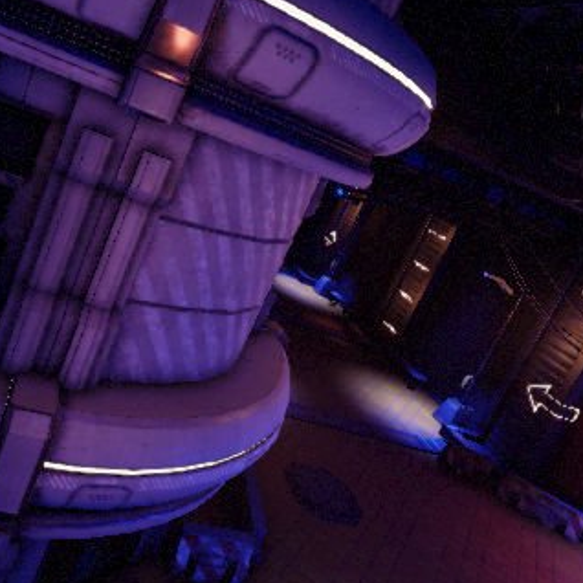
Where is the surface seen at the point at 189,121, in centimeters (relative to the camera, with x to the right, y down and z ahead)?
(-92, -152, 505)

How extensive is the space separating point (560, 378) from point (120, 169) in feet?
65.1

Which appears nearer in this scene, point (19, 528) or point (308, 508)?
point (19, 528)

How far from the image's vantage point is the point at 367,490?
55.9 feet

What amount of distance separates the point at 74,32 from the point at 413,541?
1475 cm

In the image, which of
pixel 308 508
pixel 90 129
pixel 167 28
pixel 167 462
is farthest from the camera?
pixel 308 508

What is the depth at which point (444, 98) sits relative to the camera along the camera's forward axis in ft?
49.7

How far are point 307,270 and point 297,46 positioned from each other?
33552 mm

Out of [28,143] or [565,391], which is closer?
[28,143]

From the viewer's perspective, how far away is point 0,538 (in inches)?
227

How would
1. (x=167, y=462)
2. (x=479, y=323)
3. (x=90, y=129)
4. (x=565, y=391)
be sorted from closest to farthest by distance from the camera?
(x=90, y=129) → (x=167, y=462) → (x=565, y=391) → (x=479, y=323)

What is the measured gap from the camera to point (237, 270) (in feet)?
23.1

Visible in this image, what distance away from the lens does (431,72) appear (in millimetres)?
6677

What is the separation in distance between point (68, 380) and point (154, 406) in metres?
1.03

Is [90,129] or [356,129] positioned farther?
[356,129]

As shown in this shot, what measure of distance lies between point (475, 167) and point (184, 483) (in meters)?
16.0

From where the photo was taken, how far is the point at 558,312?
2245cm

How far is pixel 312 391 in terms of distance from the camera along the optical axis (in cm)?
2161

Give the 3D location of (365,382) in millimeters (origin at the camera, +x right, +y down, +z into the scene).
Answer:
(2843, 3594, 25009)

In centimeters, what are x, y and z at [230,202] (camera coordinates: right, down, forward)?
(-71, -100, 640)

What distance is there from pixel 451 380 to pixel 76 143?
937 inches

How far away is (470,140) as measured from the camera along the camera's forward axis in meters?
15.7

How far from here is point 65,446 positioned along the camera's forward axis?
560 cm
